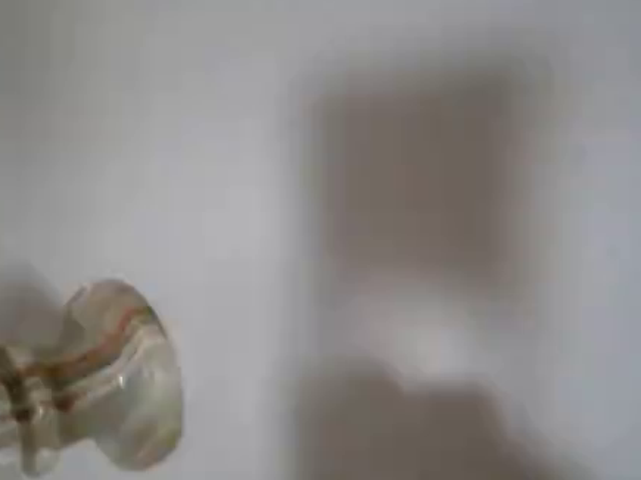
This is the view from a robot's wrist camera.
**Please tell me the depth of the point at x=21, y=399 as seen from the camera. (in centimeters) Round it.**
13 centimeters

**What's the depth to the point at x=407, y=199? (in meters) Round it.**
0.11 meters

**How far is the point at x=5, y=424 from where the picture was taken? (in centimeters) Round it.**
12 centimeters

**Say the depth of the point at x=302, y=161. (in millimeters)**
123 millimeters

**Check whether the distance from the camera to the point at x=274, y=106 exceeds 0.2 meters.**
no

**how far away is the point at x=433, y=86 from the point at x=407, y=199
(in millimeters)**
22 millimeters

